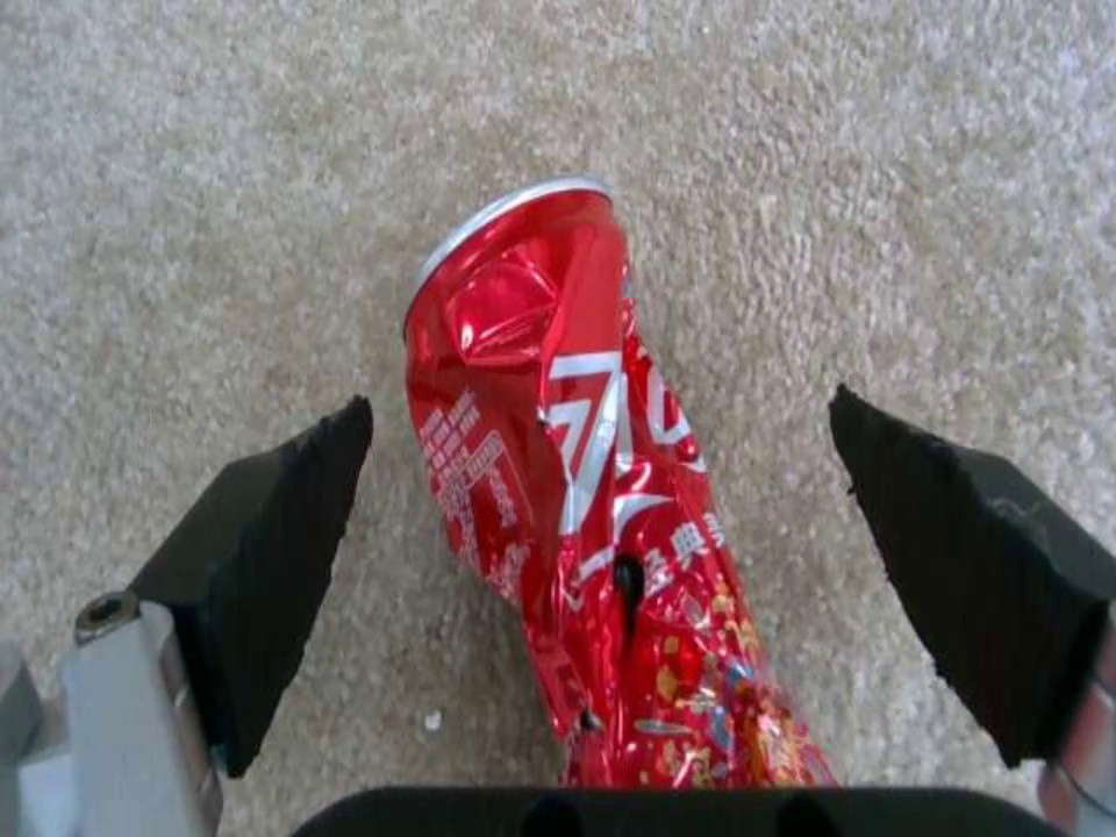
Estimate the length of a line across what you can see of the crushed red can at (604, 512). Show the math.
True size: about 5.7 cm
Endpoints: (469, 564), (706, 474)
Apparent size = sqrt((706 - 469)^2 + (564 - 474)^2) = 254 px
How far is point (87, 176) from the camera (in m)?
0.170
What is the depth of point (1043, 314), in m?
0.168
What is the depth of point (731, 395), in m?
0.160
